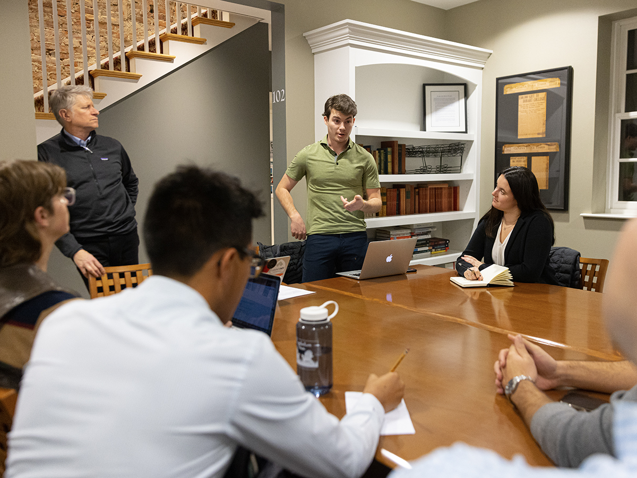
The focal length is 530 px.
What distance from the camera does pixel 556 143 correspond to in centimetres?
456

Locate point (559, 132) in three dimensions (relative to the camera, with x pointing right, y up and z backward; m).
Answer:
(2.08, 0.92, -4.53)

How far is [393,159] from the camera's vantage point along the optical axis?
4.66m

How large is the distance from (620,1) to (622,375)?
3945mm

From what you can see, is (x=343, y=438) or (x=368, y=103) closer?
(x=343, y=438)

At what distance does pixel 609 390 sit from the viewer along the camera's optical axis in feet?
4.30

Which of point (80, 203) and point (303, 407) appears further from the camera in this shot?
point (80, 203)

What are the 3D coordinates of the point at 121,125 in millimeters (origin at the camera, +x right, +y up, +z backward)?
(-1788, 1032, -4771)

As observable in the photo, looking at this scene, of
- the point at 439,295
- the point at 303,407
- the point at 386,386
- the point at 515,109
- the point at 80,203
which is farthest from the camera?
the point at 515,109

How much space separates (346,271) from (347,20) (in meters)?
1.93

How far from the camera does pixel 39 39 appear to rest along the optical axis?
14.9 ft

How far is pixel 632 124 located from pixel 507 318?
331 centimetres

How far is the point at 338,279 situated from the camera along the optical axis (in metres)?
2.86

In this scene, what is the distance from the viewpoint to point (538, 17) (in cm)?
465

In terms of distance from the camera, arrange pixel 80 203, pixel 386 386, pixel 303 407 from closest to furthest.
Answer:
pixel 303 407, pixel 386 386, pixel 80 203

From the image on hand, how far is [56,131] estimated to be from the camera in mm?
3861

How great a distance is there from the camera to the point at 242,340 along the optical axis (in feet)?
2.69

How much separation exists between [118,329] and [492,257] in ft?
8.06

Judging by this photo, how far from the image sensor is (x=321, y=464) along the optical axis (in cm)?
89

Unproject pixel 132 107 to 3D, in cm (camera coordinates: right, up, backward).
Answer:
(-170, 120, -481)

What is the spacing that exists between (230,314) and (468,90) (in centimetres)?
460

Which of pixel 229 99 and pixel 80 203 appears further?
pixel 229 99

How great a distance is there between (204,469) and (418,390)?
0.68 m
